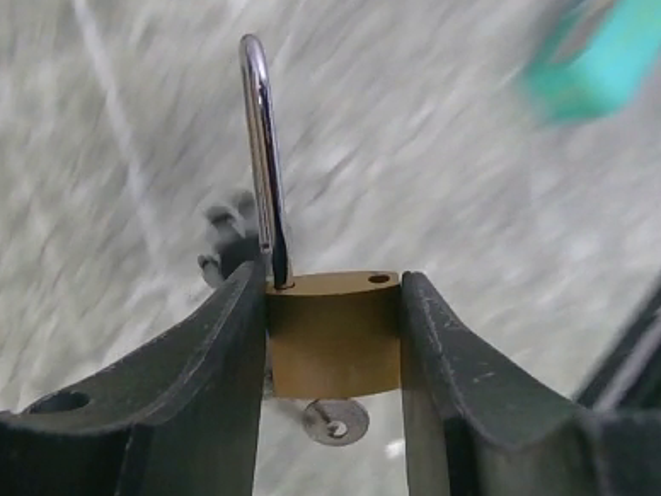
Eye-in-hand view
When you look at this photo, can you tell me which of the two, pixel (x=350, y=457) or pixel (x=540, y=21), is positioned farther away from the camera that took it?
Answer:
pixel (x=540, y=21)
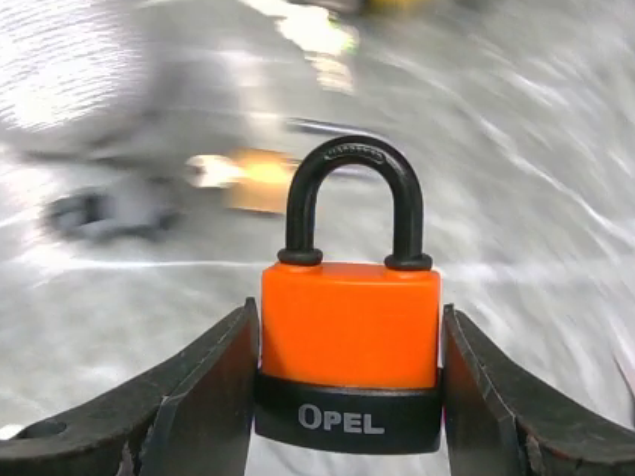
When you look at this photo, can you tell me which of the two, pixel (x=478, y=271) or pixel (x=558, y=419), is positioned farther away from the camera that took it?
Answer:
pixel (x=478, y=271)
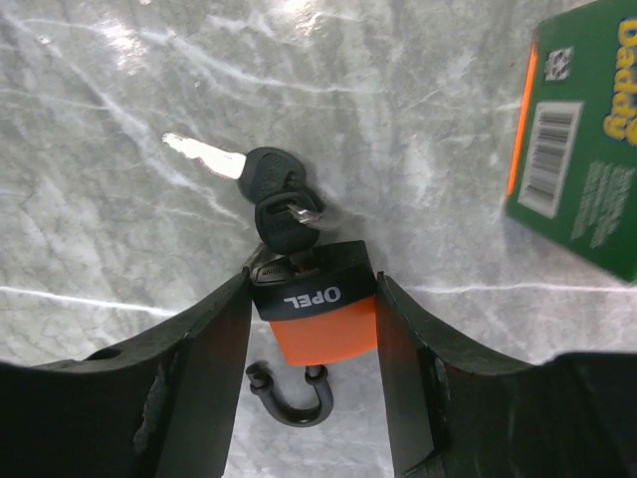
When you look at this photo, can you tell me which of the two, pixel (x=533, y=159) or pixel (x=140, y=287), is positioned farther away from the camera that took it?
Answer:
pixel (x=140, y=287)
